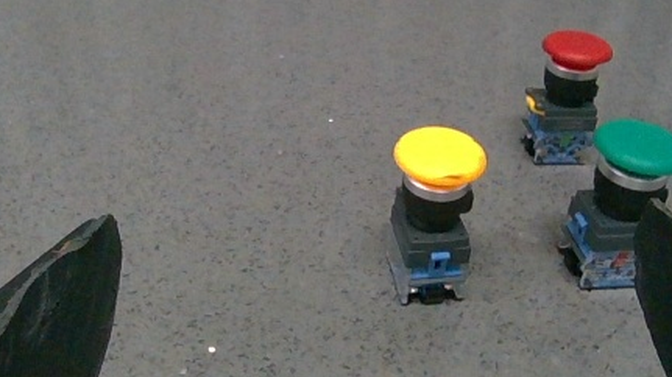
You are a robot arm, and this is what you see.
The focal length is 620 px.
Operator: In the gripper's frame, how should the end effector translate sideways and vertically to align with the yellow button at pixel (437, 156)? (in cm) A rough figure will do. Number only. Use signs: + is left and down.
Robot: -4, 8
